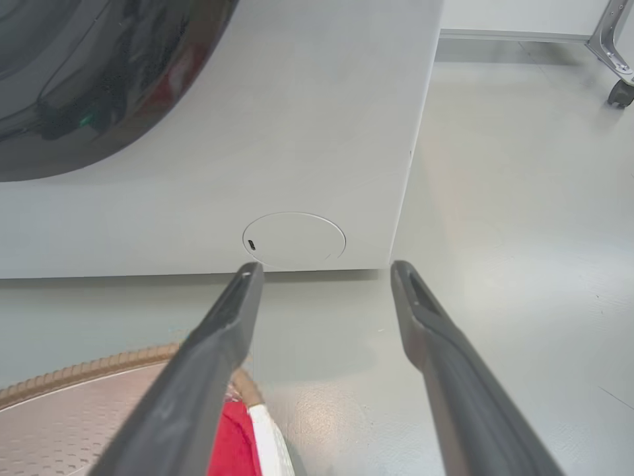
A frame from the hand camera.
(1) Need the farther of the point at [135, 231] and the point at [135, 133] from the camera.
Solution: the point at [135, 231]
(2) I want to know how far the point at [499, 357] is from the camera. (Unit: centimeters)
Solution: 36.7 centimetres
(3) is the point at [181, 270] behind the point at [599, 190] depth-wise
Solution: no
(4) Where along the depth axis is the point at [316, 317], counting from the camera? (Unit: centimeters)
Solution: 42.2 centimetres
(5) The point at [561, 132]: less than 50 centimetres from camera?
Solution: no
